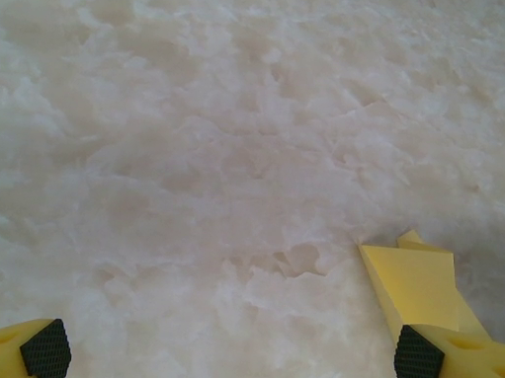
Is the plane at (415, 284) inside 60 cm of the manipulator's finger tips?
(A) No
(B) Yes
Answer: B
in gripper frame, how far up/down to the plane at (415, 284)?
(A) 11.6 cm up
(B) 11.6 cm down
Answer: B
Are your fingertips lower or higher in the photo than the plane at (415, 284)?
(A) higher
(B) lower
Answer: B
